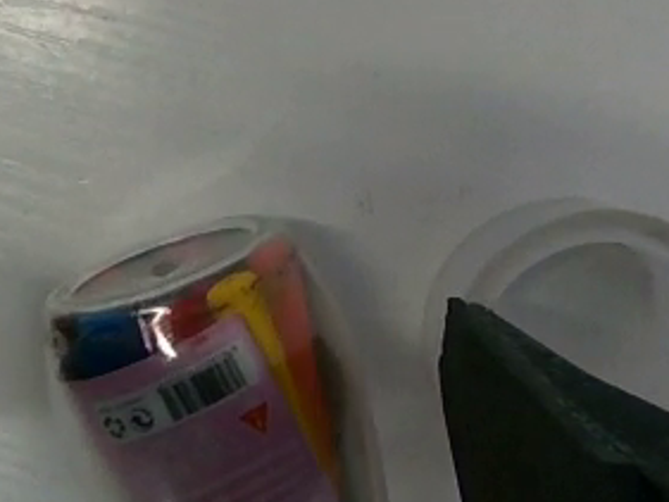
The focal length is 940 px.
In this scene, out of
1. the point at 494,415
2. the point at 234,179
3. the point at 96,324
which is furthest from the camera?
the point at 234,179

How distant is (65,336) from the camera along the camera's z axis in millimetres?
141

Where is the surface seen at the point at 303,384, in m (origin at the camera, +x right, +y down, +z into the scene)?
(-0.005, 0.020, 0.145)

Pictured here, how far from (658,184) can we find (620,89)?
0.065ft

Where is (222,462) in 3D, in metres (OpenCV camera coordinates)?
(-0.017, 0.031, 0.138)

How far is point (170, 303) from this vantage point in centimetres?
13.7

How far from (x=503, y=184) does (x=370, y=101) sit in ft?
0.098

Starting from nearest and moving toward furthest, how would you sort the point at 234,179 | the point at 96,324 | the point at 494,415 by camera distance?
1. the point at 494,415
2. the point at 96,324
3. the point at 234,179

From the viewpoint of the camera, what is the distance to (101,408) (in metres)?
0.137

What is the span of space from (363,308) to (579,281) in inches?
1.61

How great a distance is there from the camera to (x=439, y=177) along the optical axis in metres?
0.178

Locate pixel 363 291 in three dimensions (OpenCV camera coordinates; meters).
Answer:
(0.005, 0.008, 0.179)

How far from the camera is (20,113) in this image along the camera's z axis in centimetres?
16.5

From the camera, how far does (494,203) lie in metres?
0.180

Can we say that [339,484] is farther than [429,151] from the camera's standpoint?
No

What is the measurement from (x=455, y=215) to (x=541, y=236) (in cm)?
1.6

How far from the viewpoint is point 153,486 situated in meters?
0.139

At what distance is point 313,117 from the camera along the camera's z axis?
0.172m

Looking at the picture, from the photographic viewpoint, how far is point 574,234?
178mm

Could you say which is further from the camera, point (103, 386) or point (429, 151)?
point (429, 151)

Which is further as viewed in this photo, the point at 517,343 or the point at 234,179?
the point at 234,179

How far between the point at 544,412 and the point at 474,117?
8.7 cm

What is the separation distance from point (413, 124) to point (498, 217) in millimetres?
24
